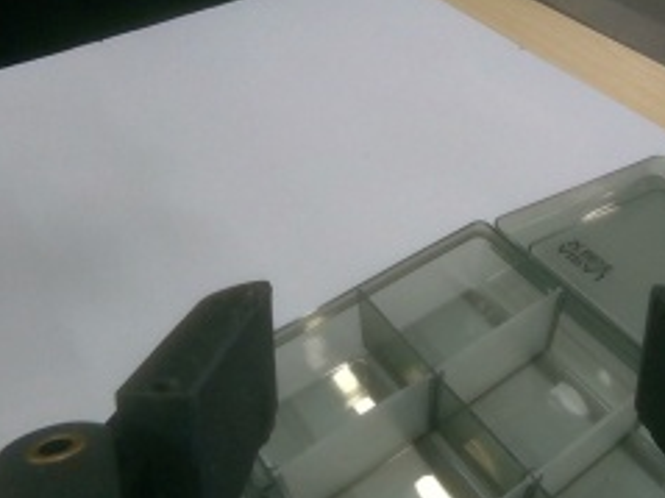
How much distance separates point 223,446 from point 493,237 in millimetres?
199

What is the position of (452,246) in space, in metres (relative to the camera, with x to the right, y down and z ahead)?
(0.051, -0.001, 0.252)

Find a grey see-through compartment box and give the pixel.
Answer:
[468,435]

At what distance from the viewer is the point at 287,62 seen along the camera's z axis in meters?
0.446

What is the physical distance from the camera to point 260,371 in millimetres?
88

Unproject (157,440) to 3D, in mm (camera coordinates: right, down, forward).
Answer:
(-19, 21, 68)

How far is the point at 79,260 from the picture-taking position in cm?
32.3

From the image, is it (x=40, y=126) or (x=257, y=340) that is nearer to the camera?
(x=257, y=340)

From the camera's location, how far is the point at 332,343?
245mm

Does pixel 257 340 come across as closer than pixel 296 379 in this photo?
Yes

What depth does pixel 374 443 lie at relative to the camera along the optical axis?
212 mm

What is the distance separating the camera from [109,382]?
10.57 inches

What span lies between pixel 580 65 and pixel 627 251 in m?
0.230

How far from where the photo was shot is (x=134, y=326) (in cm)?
28.9

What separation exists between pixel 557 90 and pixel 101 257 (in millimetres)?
301

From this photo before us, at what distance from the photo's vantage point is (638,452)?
0.713 feet

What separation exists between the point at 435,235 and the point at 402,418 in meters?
0.126

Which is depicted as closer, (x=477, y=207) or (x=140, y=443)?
(x=140, y=443)
